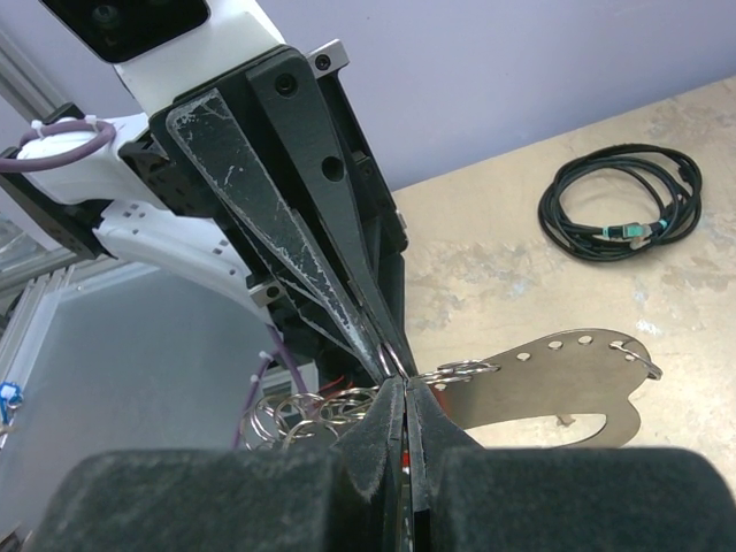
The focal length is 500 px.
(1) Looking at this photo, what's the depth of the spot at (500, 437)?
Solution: approx. 440 mm
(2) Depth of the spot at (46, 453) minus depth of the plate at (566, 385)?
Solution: approx. 458 mm
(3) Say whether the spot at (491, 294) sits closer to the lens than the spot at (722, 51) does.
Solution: yes
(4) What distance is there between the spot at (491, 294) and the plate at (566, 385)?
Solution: approx. 389 mm
